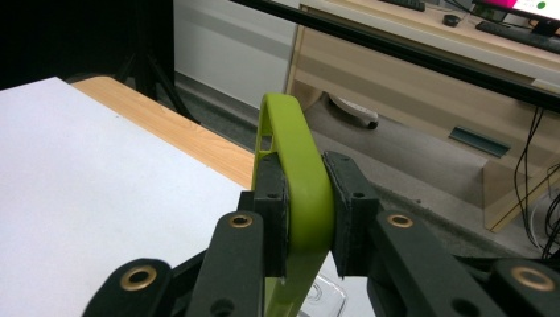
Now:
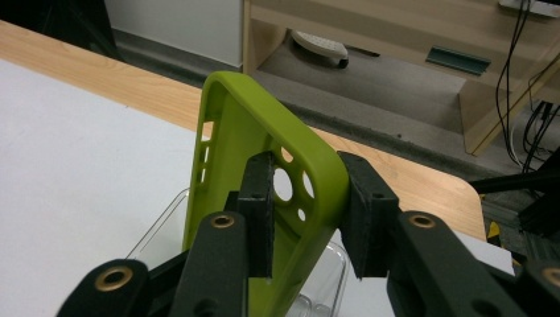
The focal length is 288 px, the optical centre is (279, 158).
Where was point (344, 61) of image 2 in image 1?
[373, 123]
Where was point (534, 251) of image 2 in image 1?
out of view
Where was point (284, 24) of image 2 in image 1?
[323, 88]
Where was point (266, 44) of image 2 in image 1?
[304, 100]
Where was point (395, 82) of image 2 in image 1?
[421, 149]
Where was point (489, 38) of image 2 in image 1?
[509, 127]
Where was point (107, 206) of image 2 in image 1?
[194, 238]
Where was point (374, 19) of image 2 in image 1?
[403, 95]
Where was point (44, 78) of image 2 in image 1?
[153, 136]
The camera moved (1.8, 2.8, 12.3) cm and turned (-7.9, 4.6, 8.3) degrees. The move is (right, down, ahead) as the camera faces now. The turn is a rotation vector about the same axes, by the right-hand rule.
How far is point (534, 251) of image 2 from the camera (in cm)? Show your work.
In image 1: out of view, so can't triangulate
Depth by eye ≈ 99.0 cm
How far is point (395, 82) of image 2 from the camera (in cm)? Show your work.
In image 1: (421, 149)
Lens distortion: small
Corrected for the turn = (421, 149) rotated by (7.9, -4.6, -8.3) degrees = (390, 91)
Parallax in y = 91 - 82 = 9 px, too small to triangulate
Depth by eye ≈ 170.9 cm
